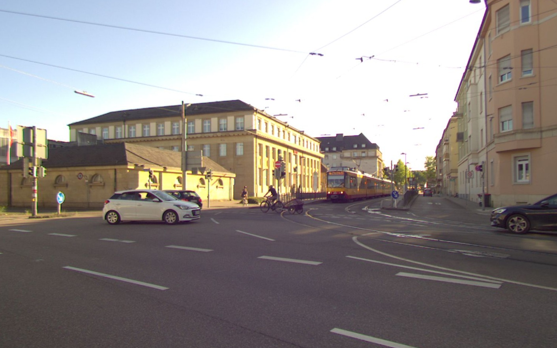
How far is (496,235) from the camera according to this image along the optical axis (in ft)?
37.8

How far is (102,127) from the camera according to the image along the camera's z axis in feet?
226

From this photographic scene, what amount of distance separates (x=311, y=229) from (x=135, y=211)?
7446 mm

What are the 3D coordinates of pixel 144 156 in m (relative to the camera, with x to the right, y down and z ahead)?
(-12.91, -1.58, 38.17)

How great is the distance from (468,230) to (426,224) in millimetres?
2662

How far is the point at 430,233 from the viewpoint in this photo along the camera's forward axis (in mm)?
12023

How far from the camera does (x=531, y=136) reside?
2516cm

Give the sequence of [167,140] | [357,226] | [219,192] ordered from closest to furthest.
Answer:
[357,226] → [219,192] → [167,140]

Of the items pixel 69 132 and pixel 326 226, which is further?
pixel 69 132

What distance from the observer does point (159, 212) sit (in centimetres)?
1601

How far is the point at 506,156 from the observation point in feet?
90.5

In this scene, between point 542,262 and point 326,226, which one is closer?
point 542,262

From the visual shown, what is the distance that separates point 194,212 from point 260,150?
45.9 m

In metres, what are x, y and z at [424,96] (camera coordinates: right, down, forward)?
(7.21, -3.71, 19.43)

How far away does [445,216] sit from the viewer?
72.3 feet

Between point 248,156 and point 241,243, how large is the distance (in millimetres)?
49017

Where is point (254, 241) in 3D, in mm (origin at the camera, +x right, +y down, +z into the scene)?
(-662, 1775, 10626)

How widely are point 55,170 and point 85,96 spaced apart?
38.8ft

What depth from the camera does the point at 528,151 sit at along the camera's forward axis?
84.8 feet

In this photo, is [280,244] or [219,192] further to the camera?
[219,192]

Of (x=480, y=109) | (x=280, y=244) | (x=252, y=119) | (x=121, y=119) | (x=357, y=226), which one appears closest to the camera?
(x=280, y=244)

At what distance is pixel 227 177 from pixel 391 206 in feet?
82.2

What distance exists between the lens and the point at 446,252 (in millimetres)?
8345
